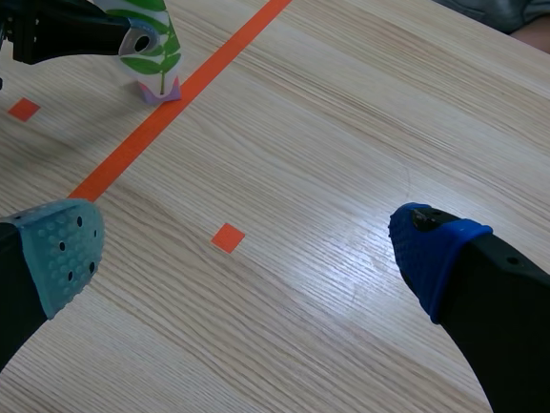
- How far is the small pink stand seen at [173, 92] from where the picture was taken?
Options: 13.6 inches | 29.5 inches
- 13.6 inches
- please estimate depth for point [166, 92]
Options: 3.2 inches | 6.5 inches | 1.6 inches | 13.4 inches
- 13.4 inches
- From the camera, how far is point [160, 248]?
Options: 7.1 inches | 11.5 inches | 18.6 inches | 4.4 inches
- 11.5 inches
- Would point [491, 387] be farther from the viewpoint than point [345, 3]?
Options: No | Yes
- No
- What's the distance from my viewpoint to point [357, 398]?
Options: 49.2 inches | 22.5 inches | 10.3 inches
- 10.3 inches
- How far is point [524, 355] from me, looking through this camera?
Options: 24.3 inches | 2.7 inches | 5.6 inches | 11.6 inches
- 2.7 inches
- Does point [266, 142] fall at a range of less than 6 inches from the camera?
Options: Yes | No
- No
